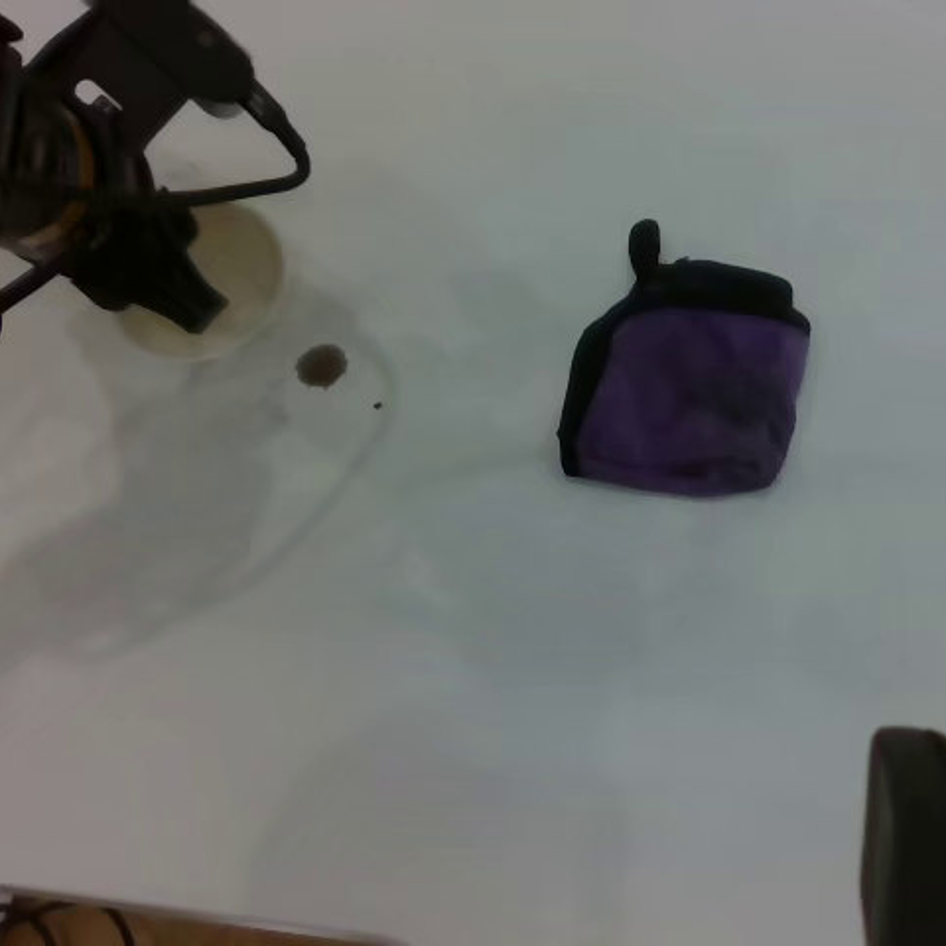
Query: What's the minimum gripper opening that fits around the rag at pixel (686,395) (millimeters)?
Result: about 108 mm
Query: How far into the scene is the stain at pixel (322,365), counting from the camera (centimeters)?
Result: about 59.3 cm
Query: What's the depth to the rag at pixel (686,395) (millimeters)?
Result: about 550 mm
